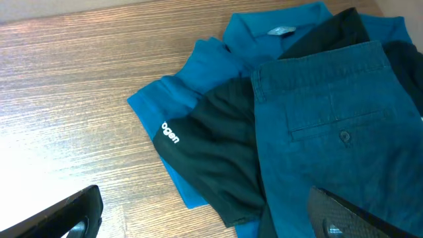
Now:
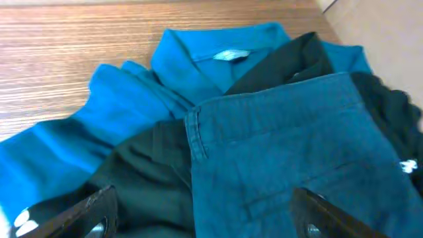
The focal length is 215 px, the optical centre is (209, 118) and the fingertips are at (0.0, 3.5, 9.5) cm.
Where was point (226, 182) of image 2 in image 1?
[278, 116]
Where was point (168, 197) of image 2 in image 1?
[238, 126]
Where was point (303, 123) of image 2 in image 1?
[335, 80]
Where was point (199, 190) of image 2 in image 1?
[259, 120]
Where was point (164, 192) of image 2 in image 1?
[235, 123]
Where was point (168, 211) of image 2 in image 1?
[238, 134]
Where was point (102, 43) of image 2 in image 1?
[189, 25]
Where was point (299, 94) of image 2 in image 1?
[334, 58]
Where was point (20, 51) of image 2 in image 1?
[141, 33]
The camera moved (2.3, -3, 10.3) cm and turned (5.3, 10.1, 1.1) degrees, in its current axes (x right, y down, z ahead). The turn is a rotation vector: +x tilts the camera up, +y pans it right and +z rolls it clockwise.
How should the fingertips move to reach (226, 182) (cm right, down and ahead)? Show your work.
Same point in image 1: (278, 116)
Lens distortion: small
With the camera's turn undone = (278, 116) rotated by (-5.3, -10.1, -1.1) degrees = (238, 135)
Disparity in y = 135 - 182 = -47 px
Pixels from centre = 135 - 118 = 17 px
Depth = (focal length · move down - pixels from centre · move ahead) / disparity = (215 · (-3) - 17 · 10.3) / (-47) = (-645 - 175.1) / (-47) = -820.1 / (-47) = 17.4 cm
Right of the camera = (x - centre x) · depth / focal length = (226 - 209) · 17.4 / 215 = 1.4 cm
Down from the camera = (y - centre y) · depth / focal length = (182 - 118) · 17.4 / 215 = 5.2 cm
Offset = (right, down, depth) - fingertips = (1.4, 5.2, 17.4) - (0.0, 3.5, 9.5) = (1.4, 1.7, 7.9) cm
Would the fingertips close on that exact spot? no
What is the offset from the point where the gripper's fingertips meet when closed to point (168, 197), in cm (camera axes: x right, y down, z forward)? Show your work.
Same point in image 1: (238, 126)
Lens distortion: small
With the camera's turn undone = (238, 126) rotated by (-5.3, -10.1, -1.1) degrees = (200, 146)
Disparity in y = 146 - 197 = -51 px
Pixels from centre = 146 - 118 = 28 px
Depth = (focal length · move down - pixels from centre · move ahead) / disparity = (215 · (-3) - 28 · 10.3) / (-51) = (-645 - 288.4) / (-51) = -933.4 / (-51) = 18.3 cm
Right of the camera = (x - centre x) · depth / focal length = (168 - 209) · 18.3 / 215 = -3.5 cm
Down from the camera = (y - centre y) · depth / focal length = (197 - 118) · 18.3 / 215 = 6.7 cm
Offset = (right, down, depth) - fingertips = (-3.5, 6.7, 18.3) - (0.0, 3.5, 9.5) = (-3.5, 3.2, 8.8) cm
Would the fingertips close on that exact spot? no
